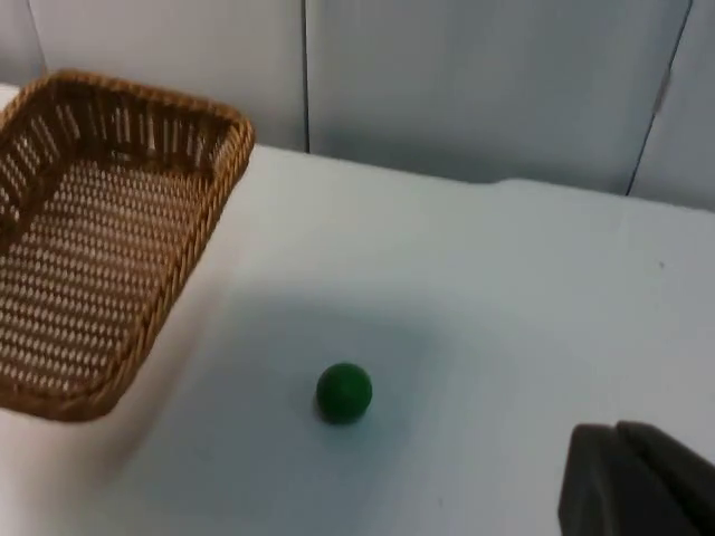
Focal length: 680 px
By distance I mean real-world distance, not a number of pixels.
- Between the spot at [58, 421] and the spot at [95, 504], what's the distance? Reply in plain English.
- The distance separating the spot at [58, 421] and the spot at [95, 504] is roughly 8.2cm.
- Which one is deeper in the image, the spot at [635, 222] or the spot at [366, 145]? Reply in plain English.
- Looking at the spot at [366, 145] and the spot at [635, 222], the one further back is the spot at [366, 145].
- Which is closer: the spot at [58, 421], the spot at [194, 166]? Reply in plain English.
- Looking at the spot at [58, 421] and the spot at [194, 166], what sits nearer the lens is the spot at [58, 421].
